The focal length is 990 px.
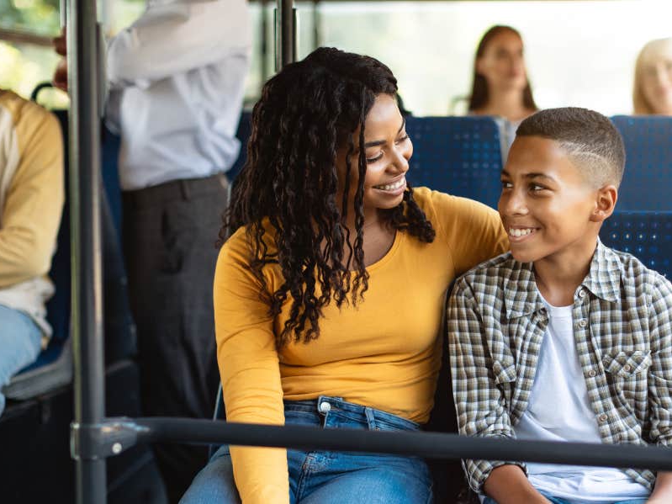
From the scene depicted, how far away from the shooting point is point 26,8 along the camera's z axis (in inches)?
158

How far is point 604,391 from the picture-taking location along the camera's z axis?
153cm

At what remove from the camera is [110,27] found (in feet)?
15.9

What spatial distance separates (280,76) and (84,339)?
2.22ft

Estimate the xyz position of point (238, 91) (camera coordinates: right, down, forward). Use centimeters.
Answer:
(-30, -50, 309)

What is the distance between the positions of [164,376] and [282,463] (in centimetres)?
173

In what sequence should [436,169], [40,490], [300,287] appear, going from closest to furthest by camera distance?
1. [300,287]
2. [436,169]
3. [40,490]

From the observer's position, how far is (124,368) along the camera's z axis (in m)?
3.25

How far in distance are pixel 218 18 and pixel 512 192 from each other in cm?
163

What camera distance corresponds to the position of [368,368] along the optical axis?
5.41ft

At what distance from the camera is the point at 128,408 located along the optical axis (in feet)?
10.9

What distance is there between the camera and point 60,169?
8.69 feet

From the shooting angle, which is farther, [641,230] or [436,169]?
[436,169]

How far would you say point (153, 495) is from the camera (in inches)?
127

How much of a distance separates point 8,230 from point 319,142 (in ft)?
4.06

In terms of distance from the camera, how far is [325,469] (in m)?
1.59

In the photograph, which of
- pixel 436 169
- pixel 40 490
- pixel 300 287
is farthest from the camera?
pixel 40 490

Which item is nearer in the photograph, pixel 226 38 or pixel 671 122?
pixel 671 122

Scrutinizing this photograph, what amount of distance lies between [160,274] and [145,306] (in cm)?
12

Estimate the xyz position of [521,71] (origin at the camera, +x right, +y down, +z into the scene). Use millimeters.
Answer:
(796, -779, 4231)

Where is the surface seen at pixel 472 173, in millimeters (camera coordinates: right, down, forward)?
(313, -180, 2266)

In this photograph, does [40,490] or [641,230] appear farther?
[40,490]

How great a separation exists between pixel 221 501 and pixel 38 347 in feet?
4.07
